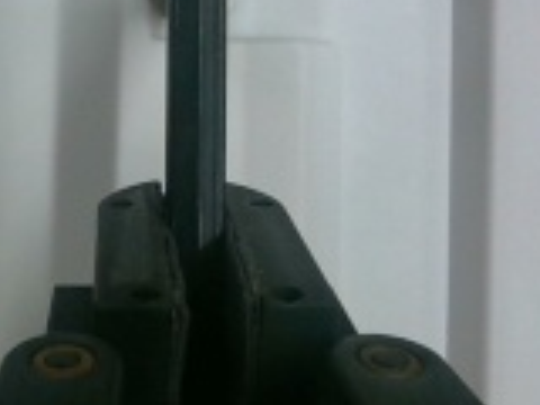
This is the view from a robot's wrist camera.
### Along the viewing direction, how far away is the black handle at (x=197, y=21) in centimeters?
9.5 cm

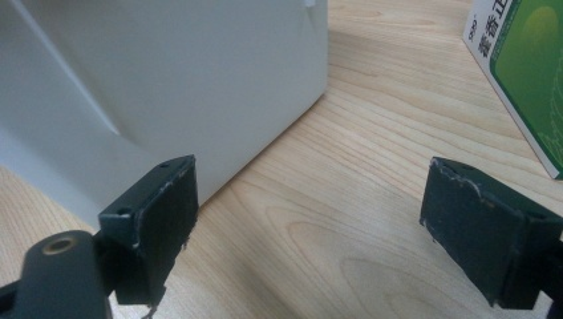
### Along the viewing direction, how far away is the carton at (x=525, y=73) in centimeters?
15.0 cm

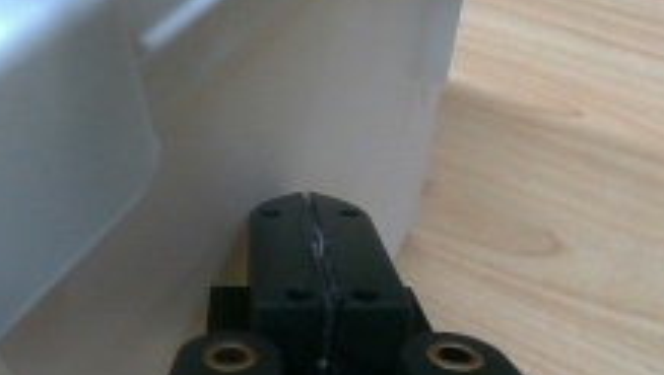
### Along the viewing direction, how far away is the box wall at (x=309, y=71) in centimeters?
10.1 cm

